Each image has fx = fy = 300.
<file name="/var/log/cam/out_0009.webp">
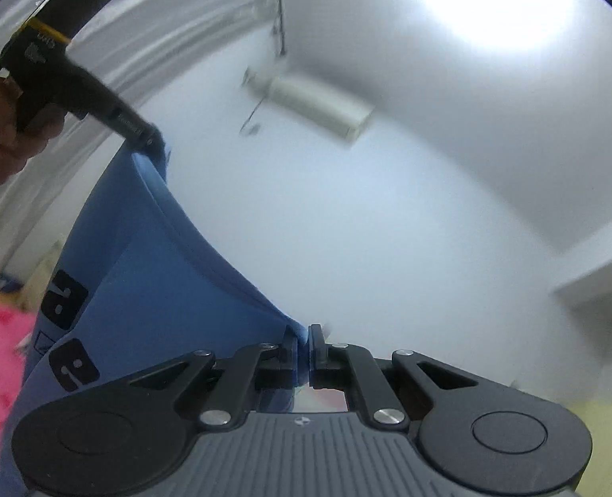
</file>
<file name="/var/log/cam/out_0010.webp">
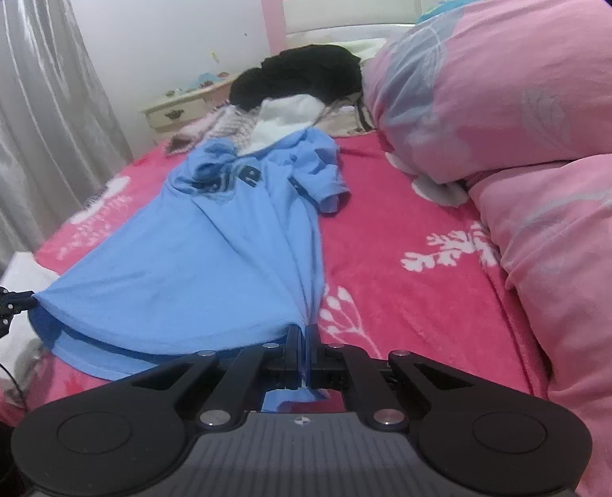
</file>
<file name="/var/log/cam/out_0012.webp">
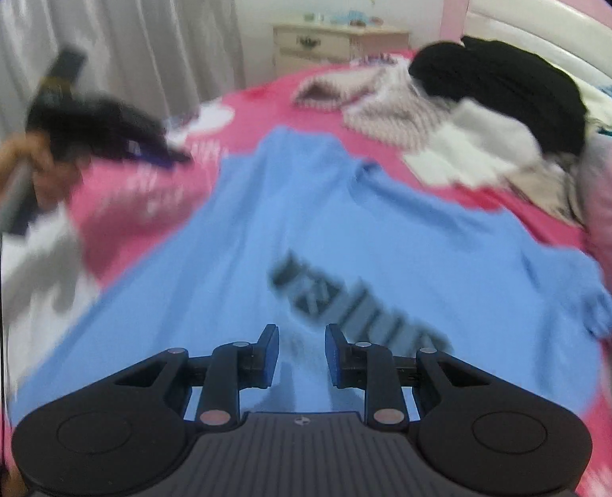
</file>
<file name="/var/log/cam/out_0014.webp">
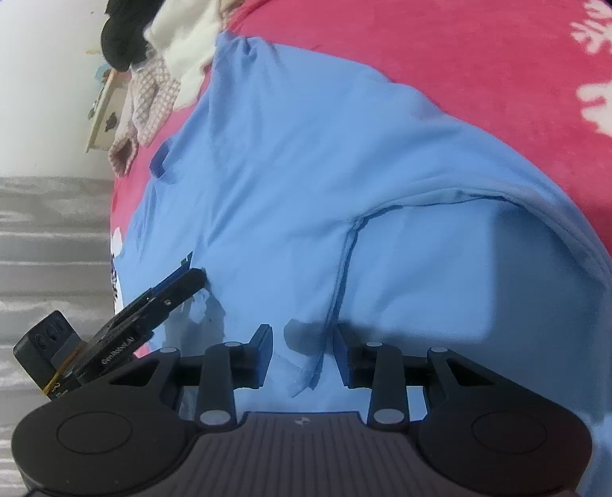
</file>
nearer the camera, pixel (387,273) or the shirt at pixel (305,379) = pixel (387,273)
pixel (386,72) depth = 0.15 m
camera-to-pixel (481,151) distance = 0.10 m
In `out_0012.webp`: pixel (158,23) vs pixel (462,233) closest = pixel (462,233)
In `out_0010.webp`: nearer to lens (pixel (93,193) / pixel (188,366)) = pixel (188,366)
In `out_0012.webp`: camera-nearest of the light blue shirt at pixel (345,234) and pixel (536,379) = pixel (536,379)
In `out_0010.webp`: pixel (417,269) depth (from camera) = 0.28 m
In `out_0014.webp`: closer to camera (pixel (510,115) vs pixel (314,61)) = pixel (510,115)
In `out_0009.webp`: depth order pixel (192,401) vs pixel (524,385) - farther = pixel (524,385)
